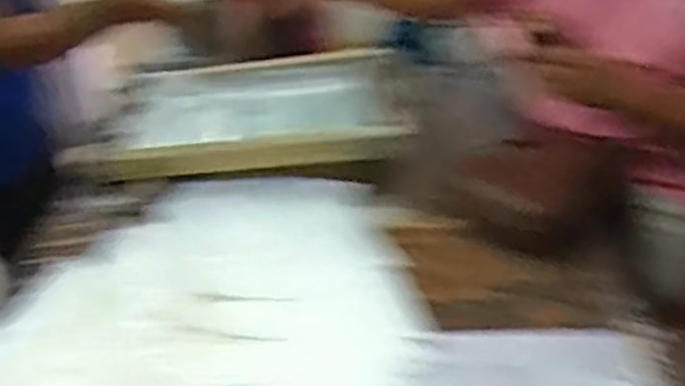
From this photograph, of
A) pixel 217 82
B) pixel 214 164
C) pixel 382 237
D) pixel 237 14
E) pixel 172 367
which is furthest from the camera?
pixel 237 14

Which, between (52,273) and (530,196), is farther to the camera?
(530,196)

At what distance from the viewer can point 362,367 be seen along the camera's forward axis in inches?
31.11

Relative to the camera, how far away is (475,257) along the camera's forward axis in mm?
990

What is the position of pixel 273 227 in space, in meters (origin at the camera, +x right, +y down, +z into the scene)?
(-0.089, 0.044, 1.008)

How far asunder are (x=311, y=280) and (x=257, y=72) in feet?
2.01

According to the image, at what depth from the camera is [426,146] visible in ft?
4.09

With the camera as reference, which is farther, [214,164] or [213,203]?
[214,164]

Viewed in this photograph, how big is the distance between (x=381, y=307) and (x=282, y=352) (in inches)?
5.83

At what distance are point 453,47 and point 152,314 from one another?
3.326 ft

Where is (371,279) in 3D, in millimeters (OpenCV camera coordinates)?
(34, 104, 938)

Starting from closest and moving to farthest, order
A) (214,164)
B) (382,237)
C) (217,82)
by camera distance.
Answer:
(382,237) → (214,164) → (217,82)

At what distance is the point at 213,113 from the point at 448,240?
0.58m

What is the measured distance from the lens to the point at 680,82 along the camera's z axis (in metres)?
1.25

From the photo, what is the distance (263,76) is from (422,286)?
625 millimetres

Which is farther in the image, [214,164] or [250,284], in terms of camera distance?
[214,164]

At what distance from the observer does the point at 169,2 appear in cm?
124.8

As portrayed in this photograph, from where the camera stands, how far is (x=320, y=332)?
83.4 cm

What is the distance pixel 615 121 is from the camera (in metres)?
1.31

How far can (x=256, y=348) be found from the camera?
31.09 inches

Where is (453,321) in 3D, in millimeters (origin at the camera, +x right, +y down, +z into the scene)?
(126, 146, 898)

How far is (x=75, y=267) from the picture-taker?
2.994ft
